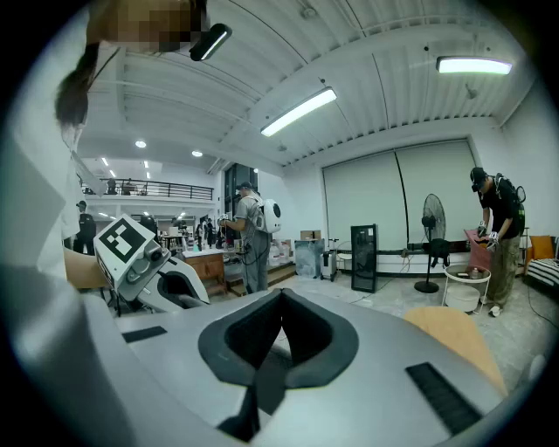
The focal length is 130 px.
Compared to the surface at (211, 132), how much farther from the lens is the surface at (340, 275) in metres? Round it. Tell me briefly.
Measured from the camera, the surface at (340, 275) sits behind the surface at (211, 132) by 0.6 metres.

In three-dimensional space, how far apart are the surface at (211, 132) and the surface at (370, 288) in metres? Round it. Tell me briefly.
The Euclidean distance from the surface at (211, 132) to the surface at (370, 288) measures 4.0 metres.

Let me know whether the surface at (370, 288) is farther from the camera than 1.3 metres. True or false?
True

